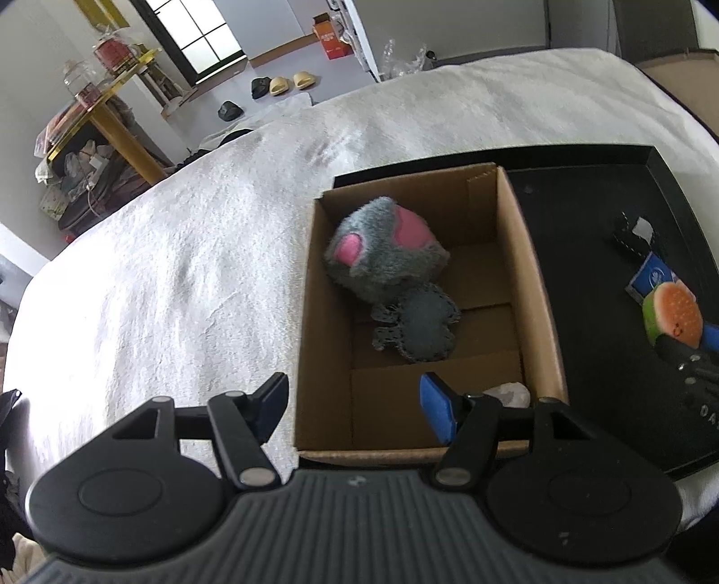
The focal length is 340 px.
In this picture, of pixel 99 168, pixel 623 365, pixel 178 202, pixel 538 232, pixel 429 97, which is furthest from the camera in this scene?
pixel 99 168

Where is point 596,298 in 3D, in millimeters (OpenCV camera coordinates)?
(203, -1, 231)

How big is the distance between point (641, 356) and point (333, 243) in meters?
0.264

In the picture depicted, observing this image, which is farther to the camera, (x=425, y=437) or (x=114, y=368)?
(x=114, y=368)

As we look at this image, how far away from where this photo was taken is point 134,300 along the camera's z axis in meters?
0.440

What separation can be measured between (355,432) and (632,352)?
0.235 m

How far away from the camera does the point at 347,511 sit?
51 mm

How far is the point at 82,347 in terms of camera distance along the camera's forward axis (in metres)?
0.445

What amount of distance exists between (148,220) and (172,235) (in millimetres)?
117

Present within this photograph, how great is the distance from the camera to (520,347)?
9.01 inches

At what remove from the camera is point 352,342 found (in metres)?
0.274

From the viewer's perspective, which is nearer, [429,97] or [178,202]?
[429,97]

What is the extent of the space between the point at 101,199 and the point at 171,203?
0.759 m

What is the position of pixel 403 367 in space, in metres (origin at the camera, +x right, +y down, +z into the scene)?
(0.036, 0.052, 0.252)

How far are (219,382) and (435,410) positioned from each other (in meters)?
0.265

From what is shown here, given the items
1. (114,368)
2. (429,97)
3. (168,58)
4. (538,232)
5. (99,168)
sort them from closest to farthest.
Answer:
(538,232), (114,368), (429,97), (99,168), (168,58)

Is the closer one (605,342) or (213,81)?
(605,342)

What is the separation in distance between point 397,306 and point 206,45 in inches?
118.30

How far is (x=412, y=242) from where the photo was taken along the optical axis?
22.4cm

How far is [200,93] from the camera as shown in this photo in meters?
2.086

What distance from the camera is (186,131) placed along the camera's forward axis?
1.746m

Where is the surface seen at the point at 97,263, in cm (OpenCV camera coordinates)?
(-54.3, -7.7, 54.6)

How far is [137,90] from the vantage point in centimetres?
108.4
